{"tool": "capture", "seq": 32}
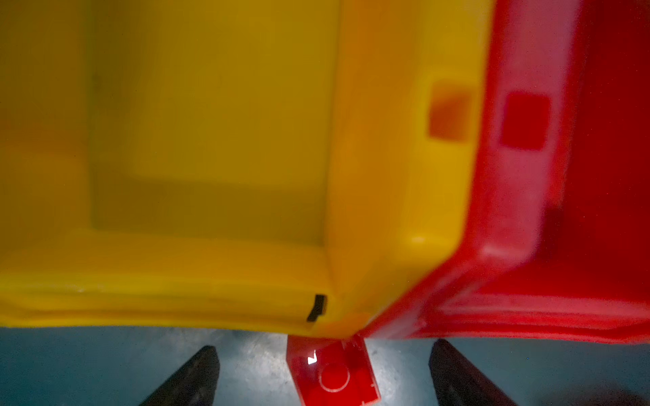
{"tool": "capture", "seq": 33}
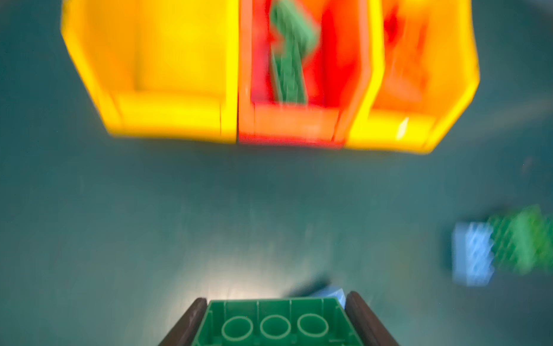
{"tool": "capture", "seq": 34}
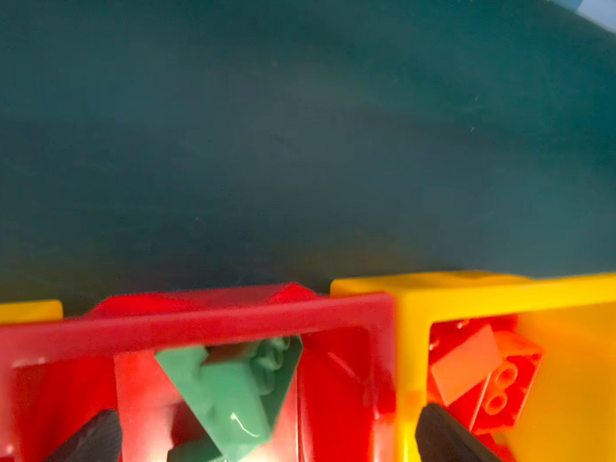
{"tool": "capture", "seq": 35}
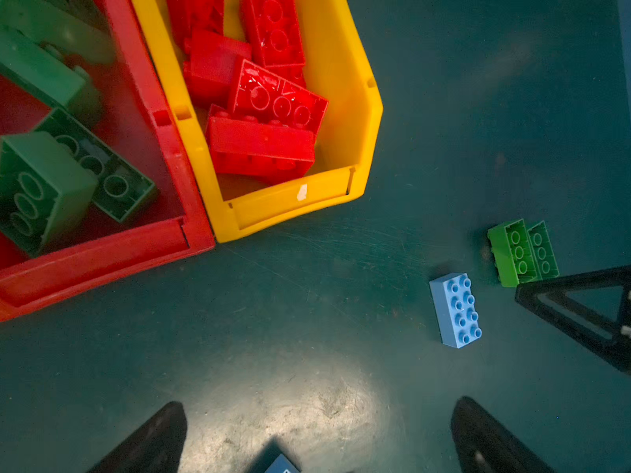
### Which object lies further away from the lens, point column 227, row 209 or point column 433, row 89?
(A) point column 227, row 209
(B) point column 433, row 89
B

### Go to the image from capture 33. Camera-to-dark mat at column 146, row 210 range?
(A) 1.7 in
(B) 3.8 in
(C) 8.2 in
C

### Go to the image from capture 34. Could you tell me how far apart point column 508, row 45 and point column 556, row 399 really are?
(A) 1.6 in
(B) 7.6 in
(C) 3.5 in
B

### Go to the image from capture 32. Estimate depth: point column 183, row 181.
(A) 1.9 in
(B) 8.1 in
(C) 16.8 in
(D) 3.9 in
D

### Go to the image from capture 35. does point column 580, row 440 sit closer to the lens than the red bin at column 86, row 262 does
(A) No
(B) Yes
A

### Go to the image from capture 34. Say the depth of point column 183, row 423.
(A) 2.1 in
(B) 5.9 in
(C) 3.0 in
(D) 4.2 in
B

